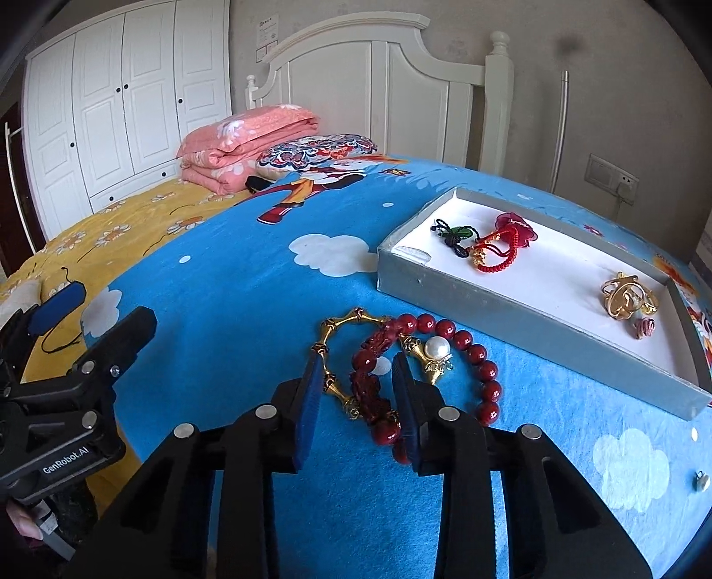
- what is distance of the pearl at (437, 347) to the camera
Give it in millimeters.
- 137mm
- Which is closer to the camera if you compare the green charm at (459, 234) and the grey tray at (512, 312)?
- the grey tray
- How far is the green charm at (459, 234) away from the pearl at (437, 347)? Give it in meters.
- 0.14m
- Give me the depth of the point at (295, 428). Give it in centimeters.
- 7cm
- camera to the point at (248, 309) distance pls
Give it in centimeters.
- 18cm
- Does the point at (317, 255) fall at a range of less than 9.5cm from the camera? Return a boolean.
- false
